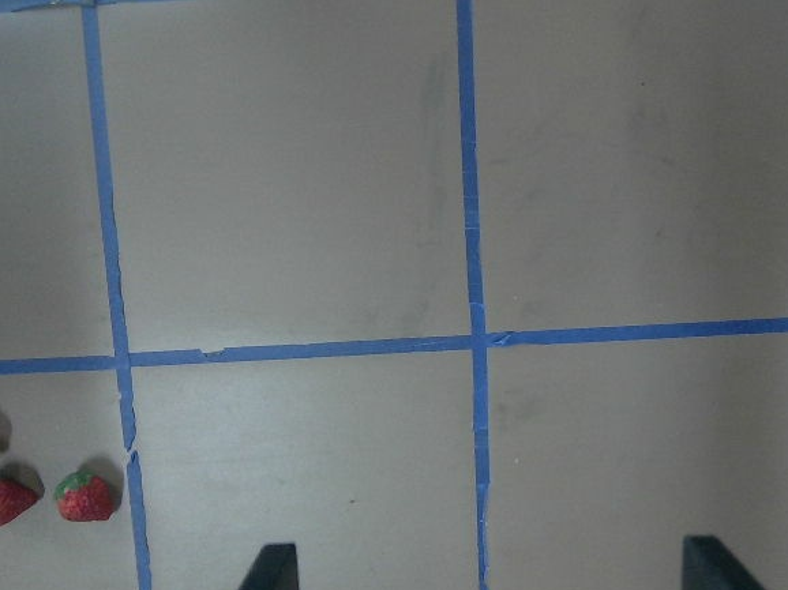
For the small red strawberry at column 83, row 495, what's the left/right correction for the gripper in mm?
251 millimetres to the left

depth from camera for the small red strawberry at column 83, row 495
Use mm.
420 millimetres

